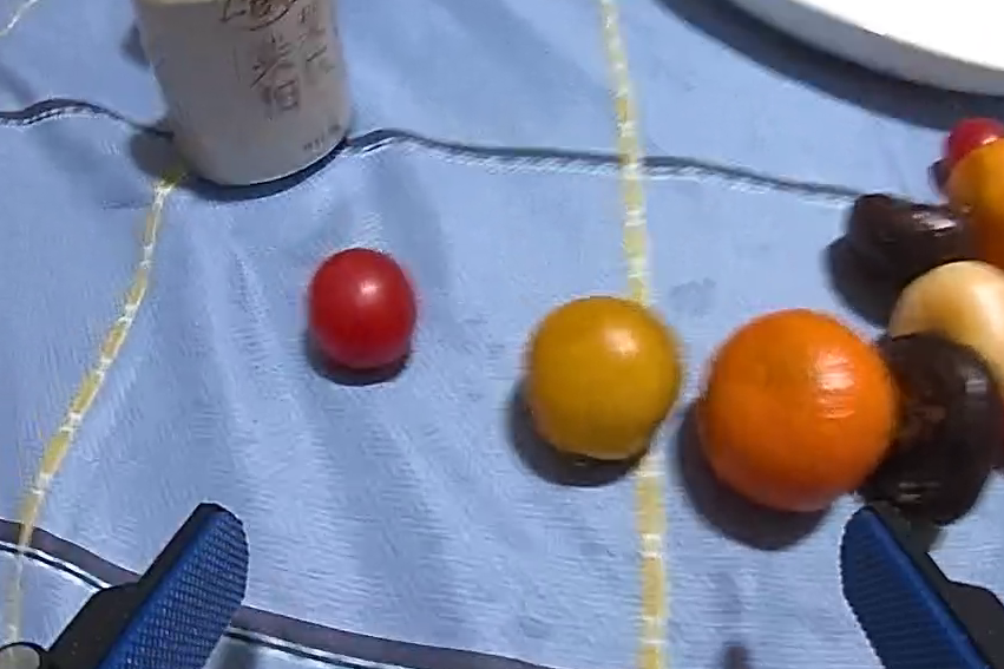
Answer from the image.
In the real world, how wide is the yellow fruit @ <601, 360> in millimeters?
Best guess: 35 mm.
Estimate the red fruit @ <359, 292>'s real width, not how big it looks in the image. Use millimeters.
Looks like 27 mm.
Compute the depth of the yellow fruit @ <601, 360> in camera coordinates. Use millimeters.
The camera is 154 mm from the yellow fruit @ <601, 360>.
